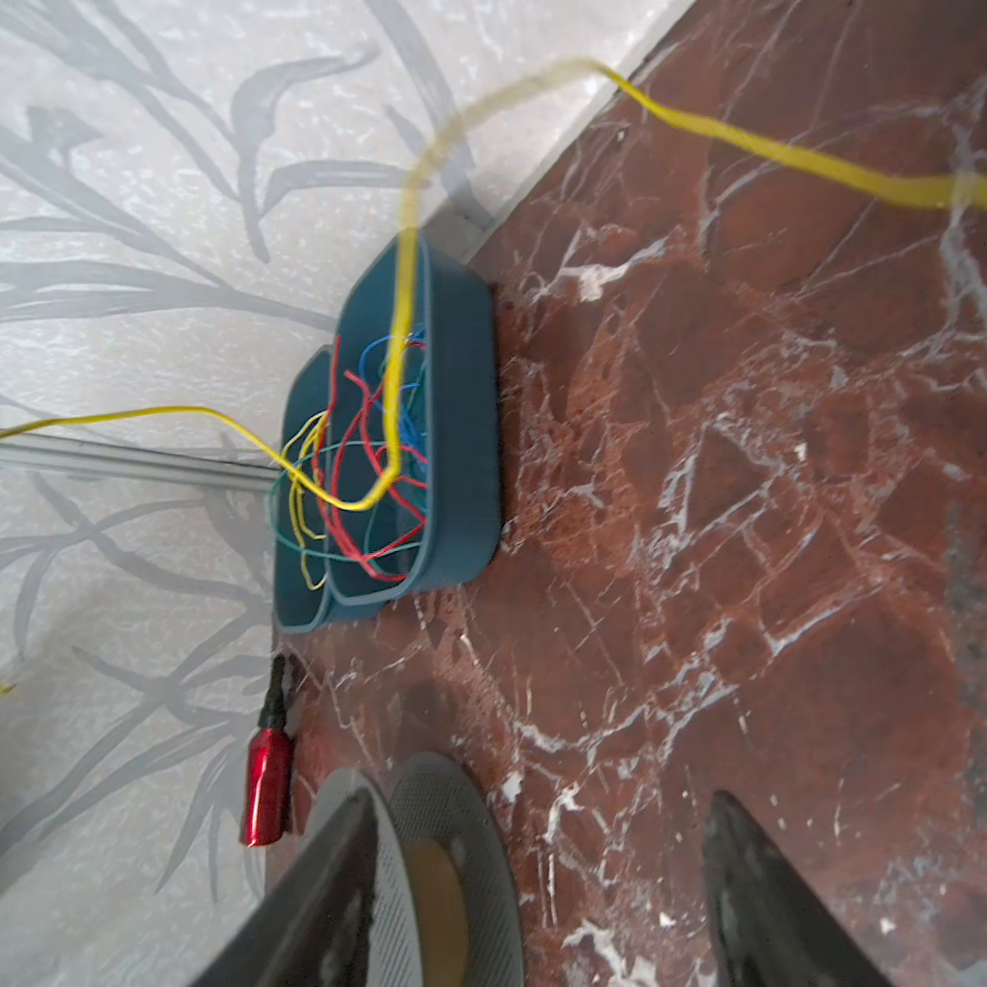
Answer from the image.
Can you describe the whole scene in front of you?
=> You are looking at a reddish-brown surface with white marble-like veins, next to a pale wall covered in grey leaf patterns. A dark teal divided container holds red, blue, green and yellow wires, and a long yellow wire stretches across the view. A shiny red object with a black end and a grey spool-like object are nearby, and your dark gripper fingers show at the bottom edge.
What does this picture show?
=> A reddish-brown marbled surface holds a dark teal divided container of colourful wires, a shiny red and black object and a grey spool-like object, with a long yellow wire in front.
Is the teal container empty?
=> No, it has colourful wires in it.
What's the spacing between the jaw tips and the grey spool near 480,854? Reply in plain English.
=> Close to 12.4 in.
